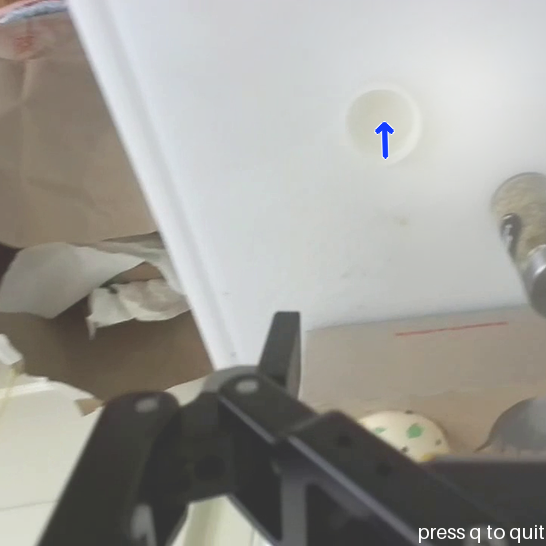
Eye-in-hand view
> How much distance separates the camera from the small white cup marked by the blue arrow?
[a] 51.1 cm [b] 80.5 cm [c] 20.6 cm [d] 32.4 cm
[d]
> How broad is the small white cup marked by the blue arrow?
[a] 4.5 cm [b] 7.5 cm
[a]
